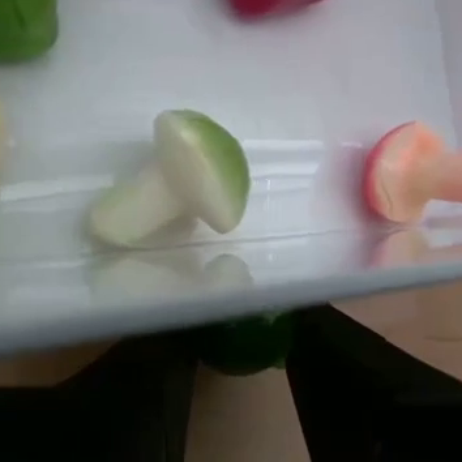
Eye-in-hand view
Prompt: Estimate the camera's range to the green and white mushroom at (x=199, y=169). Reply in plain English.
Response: From the viewpoint of this photo, the green and white mushroom at (x=199, y=169) is 0.088 m away.

